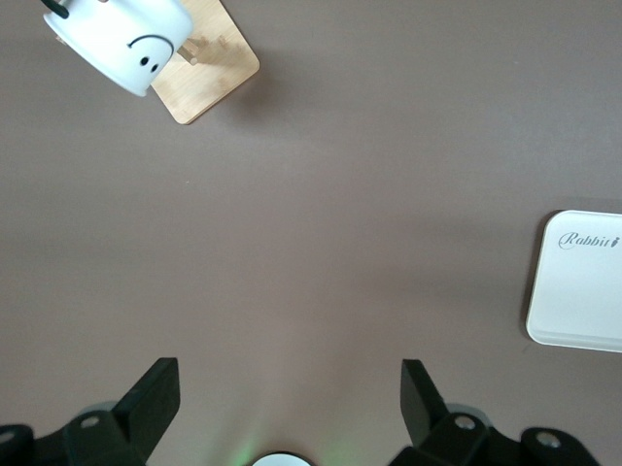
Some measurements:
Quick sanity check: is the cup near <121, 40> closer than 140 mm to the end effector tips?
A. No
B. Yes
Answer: A. No
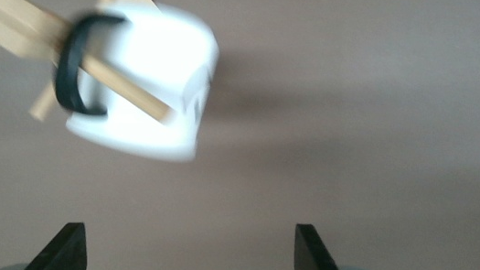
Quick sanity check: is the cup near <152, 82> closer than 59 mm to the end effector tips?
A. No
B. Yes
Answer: A. No
